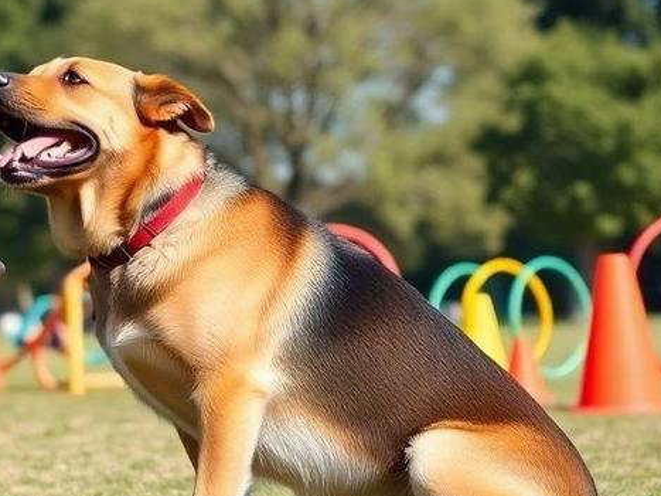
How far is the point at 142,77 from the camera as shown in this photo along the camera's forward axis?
4805 mm

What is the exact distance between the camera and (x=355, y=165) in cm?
4321

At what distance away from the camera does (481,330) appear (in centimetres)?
1102

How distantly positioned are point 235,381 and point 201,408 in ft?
0.41

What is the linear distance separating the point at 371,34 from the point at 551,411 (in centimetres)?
3267

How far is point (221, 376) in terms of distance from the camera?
452 centimetres

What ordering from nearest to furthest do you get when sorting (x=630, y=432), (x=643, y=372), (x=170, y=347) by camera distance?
(x=170, y=347) < (x=630, y=432) < (x=643, y=372)

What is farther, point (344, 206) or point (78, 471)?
point (344, 206)

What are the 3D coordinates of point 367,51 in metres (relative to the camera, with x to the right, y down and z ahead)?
(0.99, -5.31, 42.84)

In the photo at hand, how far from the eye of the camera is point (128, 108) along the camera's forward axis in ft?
15.7

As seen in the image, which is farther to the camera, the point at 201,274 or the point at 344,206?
the point at 344,206

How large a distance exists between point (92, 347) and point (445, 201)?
64.3 ft

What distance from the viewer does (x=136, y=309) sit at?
4.60 metres

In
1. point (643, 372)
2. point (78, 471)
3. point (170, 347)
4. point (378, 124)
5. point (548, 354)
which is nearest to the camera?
point (170, 347)

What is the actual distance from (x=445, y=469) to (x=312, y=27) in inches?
1537

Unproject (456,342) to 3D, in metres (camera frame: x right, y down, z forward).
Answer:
(0.38, 0.28, 4.87)

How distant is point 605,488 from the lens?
682 cm

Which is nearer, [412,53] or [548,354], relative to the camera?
[548,354]

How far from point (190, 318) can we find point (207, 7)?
38.5m

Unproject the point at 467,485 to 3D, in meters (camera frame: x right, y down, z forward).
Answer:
(0.38, 0.66, 4.51)

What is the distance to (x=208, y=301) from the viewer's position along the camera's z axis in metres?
4.56

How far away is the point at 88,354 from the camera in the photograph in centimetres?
2241

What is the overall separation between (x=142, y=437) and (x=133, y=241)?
5.14 metres
